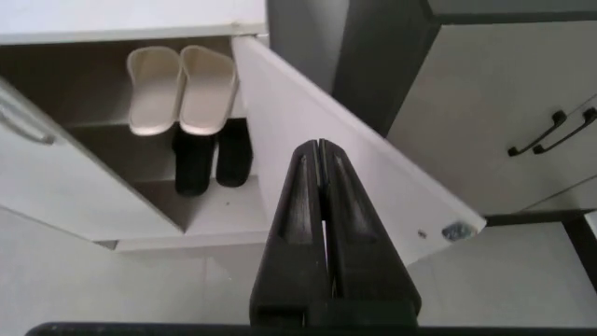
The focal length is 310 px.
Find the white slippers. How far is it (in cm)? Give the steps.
Location: (206, 93)
Edges: (133, 90), (235, 90)
Apparent size = 235 − 133 = 102 px
Real size ≈ 17.4 cm
Depth = focal length × real size / apparent size = 310 × 17.4 / 102 = 52.9 cm
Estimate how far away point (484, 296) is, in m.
1.002
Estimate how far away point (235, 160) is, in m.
0.733
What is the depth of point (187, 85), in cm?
52.4
